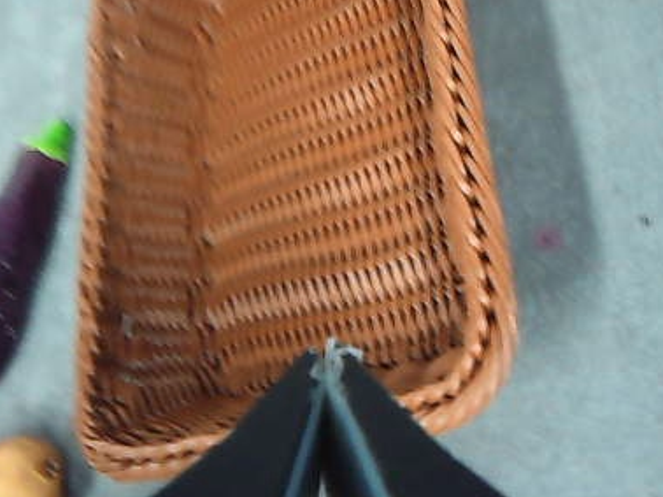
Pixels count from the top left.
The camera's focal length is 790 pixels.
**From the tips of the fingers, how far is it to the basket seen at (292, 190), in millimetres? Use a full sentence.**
Right now, the basket seen at (292, 190) is 239 mm from the gripper tips.

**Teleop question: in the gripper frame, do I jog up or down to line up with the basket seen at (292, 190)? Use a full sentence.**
In the end effector's frame, pointing straight at the basket seen at (292, 190) requires the gripper to move down.

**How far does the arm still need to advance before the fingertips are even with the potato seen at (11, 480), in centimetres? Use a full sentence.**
Counting only the direction the gripper points, the potato seen at (11, 480) is ahead of the jaw tips by 19.5 cm.

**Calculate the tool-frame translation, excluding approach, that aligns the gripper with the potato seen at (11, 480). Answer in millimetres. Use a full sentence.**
The in-plane displacement from the gripper axis to the potato seen at (11, 480) amounts to 155 mm left and 184 mm down.

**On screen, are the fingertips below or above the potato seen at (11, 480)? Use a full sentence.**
In the image, the fingertips are above the potato seen at (11, 480).

